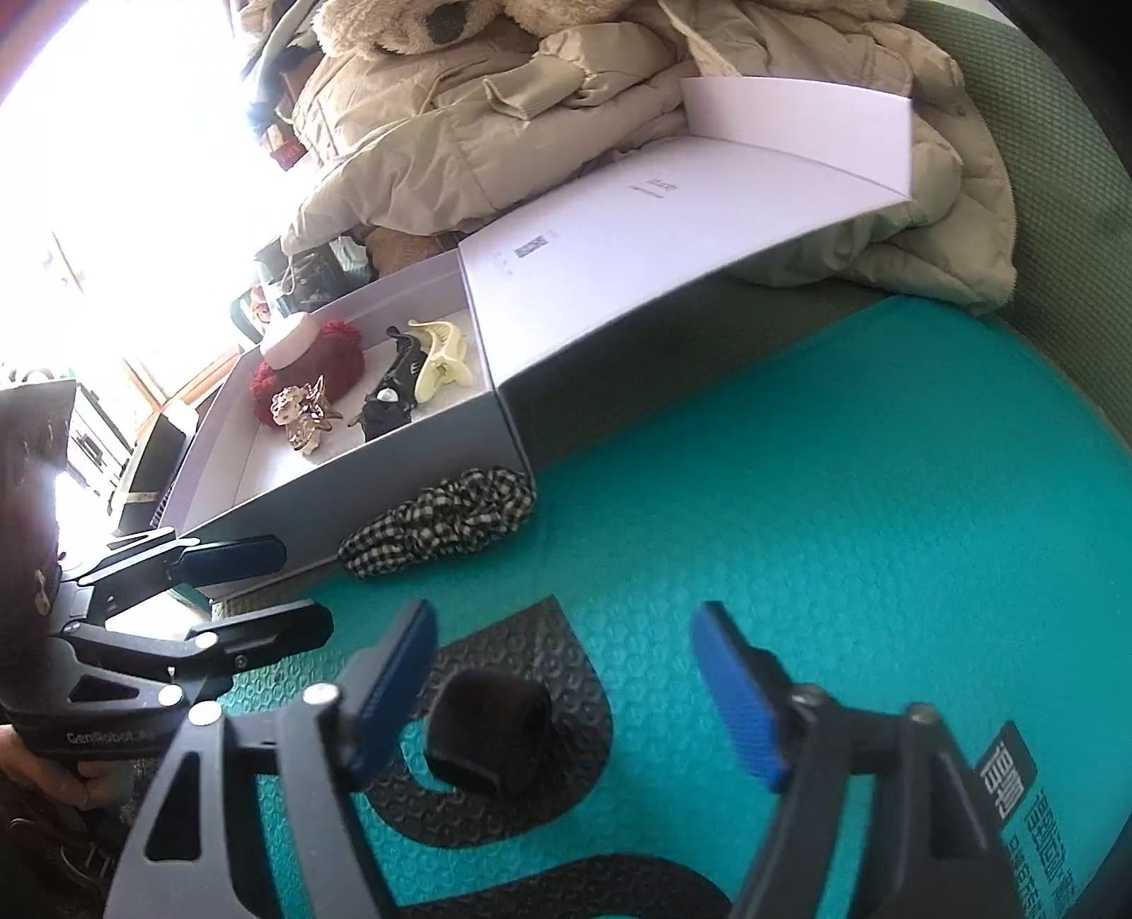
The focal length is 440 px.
Query: The checked scrunchie at pixel (473, 508) — how wide is it in reality, in mm?
Result: 29
Query: Estimate how far the white box at pixel (776, 160) lies from the red fluffy scrunchie at pixel (336, 358) in the physical scene. I need it in mm.
Result: 334
Query: hey which is further back, the checked scrunchie at pixel (473, 508) or the red fluffy scrunchie at pixel (336, 358)
Result: red fluffy scrunchie
